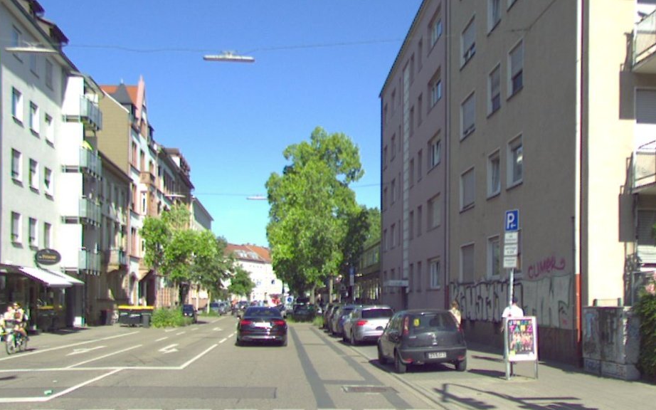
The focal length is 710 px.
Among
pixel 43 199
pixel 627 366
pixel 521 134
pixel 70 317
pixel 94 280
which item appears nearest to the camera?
pixel 627 366

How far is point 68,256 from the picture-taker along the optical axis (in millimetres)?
39363

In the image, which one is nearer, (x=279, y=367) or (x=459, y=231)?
(x=279, y=367)

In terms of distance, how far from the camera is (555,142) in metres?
18.5

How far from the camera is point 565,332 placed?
57.2 feet

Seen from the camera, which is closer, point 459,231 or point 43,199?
point 459,231

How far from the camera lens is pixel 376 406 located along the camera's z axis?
35.1 feet

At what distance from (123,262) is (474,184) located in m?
32.1

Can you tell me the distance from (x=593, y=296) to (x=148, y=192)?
165ft

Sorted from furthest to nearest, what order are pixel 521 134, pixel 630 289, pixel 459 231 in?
pixel 459 231 > pixel 521 134 > pixel 630 289

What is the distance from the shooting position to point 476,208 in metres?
25.6

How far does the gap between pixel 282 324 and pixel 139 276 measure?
3881 cm

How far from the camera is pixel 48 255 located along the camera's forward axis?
35.1 meters

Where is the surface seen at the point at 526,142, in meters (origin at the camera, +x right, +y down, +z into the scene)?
(5.71, -1.74, 20.61)

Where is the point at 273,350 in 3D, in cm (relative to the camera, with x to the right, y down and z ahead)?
(-186, 483, 2393)

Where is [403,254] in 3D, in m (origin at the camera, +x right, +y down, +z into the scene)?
(4.41, 2.81, 41.08)

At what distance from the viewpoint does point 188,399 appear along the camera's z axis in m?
11.3

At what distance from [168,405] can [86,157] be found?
32138 millimetres

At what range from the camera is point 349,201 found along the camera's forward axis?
70.4m

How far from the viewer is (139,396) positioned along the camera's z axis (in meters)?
11.7

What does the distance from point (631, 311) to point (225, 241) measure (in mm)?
62595

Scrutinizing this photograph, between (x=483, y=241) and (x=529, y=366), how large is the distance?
847cm

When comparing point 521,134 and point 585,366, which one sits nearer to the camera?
point 585,366
